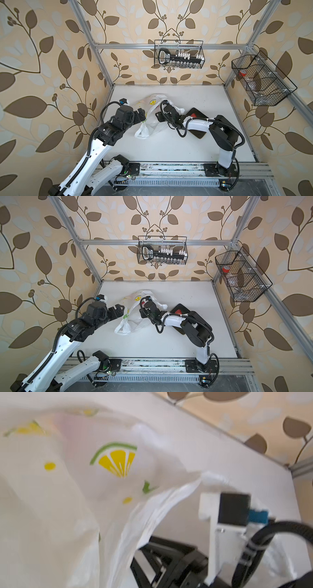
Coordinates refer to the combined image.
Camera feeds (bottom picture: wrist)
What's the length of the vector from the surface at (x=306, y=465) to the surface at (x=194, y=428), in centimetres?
45.5 cm
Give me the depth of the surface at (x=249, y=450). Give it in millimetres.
809 mm
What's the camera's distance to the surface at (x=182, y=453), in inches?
24.0 in
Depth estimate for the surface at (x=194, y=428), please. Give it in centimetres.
67.6 cm
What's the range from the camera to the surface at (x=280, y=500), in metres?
0.811 m
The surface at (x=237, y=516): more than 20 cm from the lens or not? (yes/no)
yes
